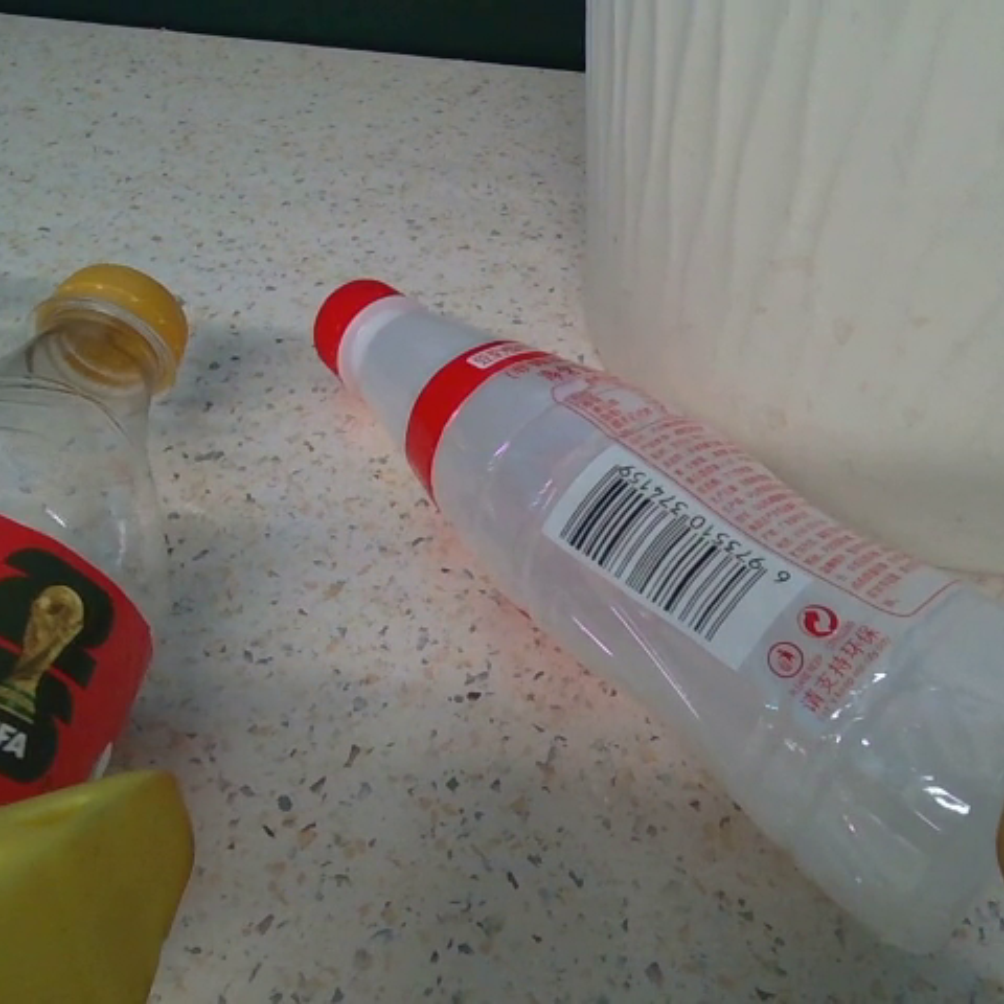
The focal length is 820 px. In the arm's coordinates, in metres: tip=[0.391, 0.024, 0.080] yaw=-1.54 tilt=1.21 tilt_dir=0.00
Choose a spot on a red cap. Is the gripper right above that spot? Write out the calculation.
Red cap: pixel (356, 293)
Going straight down, the gripper lands at: (559, 975)
Error right in the picture ~ -0.060 m
Error up in the picture ~ 0.157 m
Picture right, in the arm's axes = (cos(yaw), sin(yaw)) = (cos(-1.54), sin(-1.54)) = (0.031, -1.000)
Picture up, in the arm's axes = (-sin(yaw), cos(yaw)) = (1.000, 0.031)
Move = error right * picture right + error up * picture up = -0.060 * (0.031, -1.000) + 0.157 * (1.000, 0.031) = (0.155, 0.065) m
New position = tip + move = (0.391, 0.024) + (0.155, 0.065) = (0.546, 0.089) m
Length of the move = sqrt(0.155**2 + 0.065**2) = 0.168 m
Lined up (within 0.02 m)? 0.168 >= 0.02, so no
